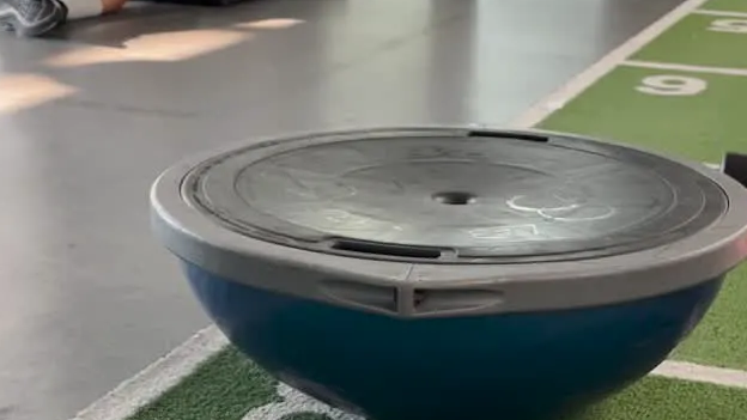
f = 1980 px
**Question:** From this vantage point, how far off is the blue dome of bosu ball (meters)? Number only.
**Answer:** 1.93

